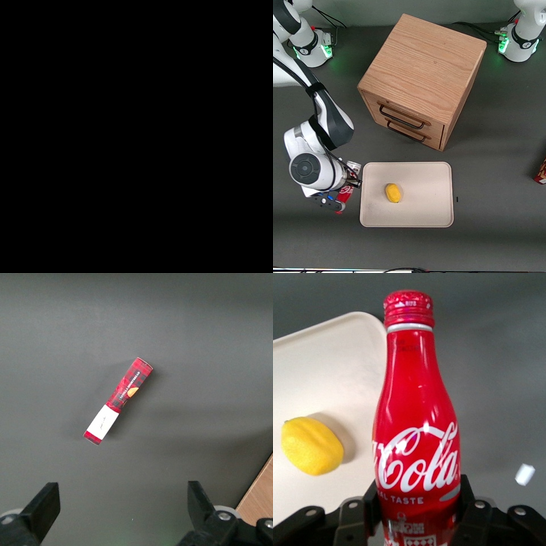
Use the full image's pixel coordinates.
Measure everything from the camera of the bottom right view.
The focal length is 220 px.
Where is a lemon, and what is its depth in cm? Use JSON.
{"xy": [311, 445], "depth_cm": 24.9}
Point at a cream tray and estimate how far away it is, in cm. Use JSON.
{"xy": [334, 370], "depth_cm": 27.8}
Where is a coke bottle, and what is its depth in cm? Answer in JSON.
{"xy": [415, 438], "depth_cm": 10.6}
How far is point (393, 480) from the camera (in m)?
0.109
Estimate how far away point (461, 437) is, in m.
0.301
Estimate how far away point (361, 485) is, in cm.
31.2
